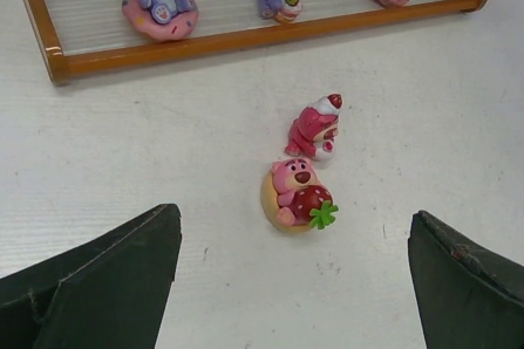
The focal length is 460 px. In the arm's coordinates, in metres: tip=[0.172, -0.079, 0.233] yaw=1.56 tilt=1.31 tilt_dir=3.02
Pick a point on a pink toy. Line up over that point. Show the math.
Pink toy: at (314, 131)
Going straight down, the gripper lands at: (184, 295)
Offset right in the image ≈ 0.084 m
Offset up in the image ≈ 0.132 m
Image right, in the arm's axes = (cos(yaw), sin(yaw)) = (cos(1.56), sin(1.56)) = (0.011, 1.000)
Image up, in the arm's axes = (-sin(yaw), cos(yaw)) = (-1.000, 0.011)
Move = offset right × image right + offset up × image up = 0.084 × (0.011, 1.000) + 0.132 × (-1.000, 0.011) = (-0.131, 0.085) m
Goal = tip + move = (0.172, -0.079) + (-0.131, 0.085) = (0.041, 0.006) m
Length of the move = √((-0.131)² + 0.085²) = 0.156 m
Lined up already (within 0.02 m)? 0.156 ≥ 0.02, so no
